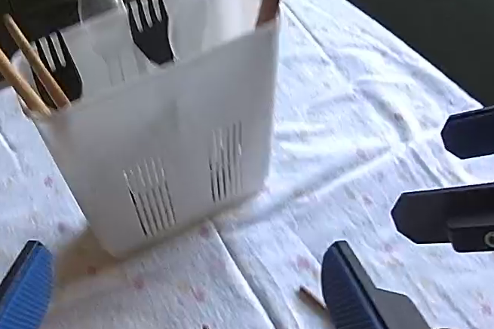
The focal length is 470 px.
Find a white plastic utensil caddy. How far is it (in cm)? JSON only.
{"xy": [154, 151], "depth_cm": 26.4}
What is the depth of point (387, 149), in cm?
37.4
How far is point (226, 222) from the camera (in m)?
0.345
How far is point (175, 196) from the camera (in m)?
0.304
